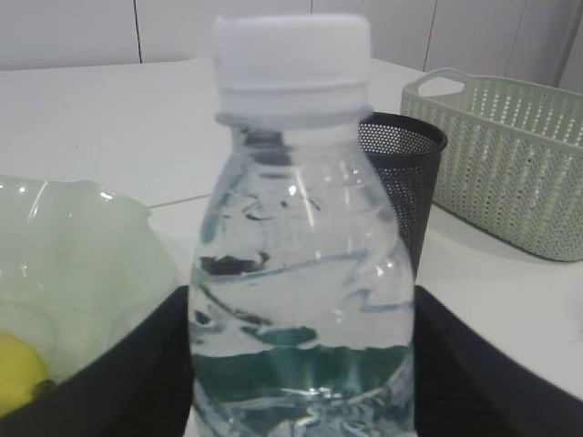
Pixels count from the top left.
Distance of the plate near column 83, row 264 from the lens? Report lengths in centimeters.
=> It's about 26.9 cm away.
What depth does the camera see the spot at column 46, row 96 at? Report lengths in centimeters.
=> It's roughly 63.2 cm from the lens.
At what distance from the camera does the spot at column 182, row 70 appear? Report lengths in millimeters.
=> I'd estimate 802 mm.
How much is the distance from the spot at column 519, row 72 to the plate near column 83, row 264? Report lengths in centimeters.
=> Looks like 166.5 cm.
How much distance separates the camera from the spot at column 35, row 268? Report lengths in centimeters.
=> That's 27.1 cm.
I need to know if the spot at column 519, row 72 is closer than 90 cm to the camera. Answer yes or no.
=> No.
